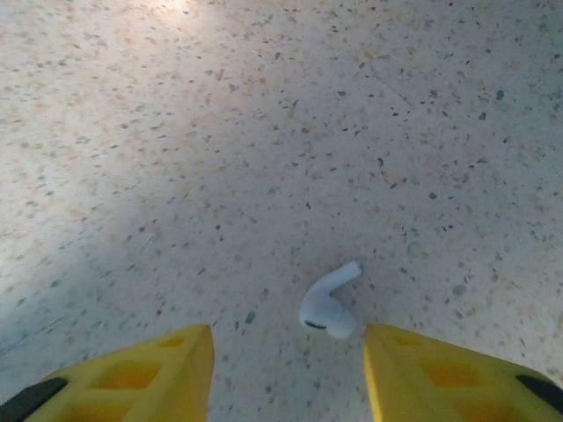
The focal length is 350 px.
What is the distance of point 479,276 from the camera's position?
0.446ft

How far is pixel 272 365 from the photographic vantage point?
14.2 cm

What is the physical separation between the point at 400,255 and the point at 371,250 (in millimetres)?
12

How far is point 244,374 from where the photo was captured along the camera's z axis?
0.469ft

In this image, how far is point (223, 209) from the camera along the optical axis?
155 mm

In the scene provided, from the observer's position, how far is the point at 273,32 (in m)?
0.16

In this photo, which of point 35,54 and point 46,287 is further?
point 35,54

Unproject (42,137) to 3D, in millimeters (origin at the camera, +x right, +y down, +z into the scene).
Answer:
(-122, -39, 174)

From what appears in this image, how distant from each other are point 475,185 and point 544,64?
6.0 centimetres

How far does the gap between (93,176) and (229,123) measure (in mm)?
71

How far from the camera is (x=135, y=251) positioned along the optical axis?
15.8 centimetres

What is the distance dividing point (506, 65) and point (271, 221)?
0.399ft

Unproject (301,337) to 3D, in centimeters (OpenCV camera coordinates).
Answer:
(0.8, 5.1, 14.2)

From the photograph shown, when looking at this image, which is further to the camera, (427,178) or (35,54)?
(35,54)

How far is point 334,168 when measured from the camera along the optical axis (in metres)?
0.15

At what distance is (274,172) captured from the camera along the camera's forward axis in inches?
6.06

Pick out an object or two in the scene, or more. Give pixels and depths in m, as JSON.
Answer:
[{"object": "table", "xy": [176, 133], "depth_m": 0.164}, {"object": "loose earbud", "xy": [327, 308], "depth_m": 0.131}]

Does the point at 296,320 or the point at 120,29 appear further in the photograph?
the point at 120,29
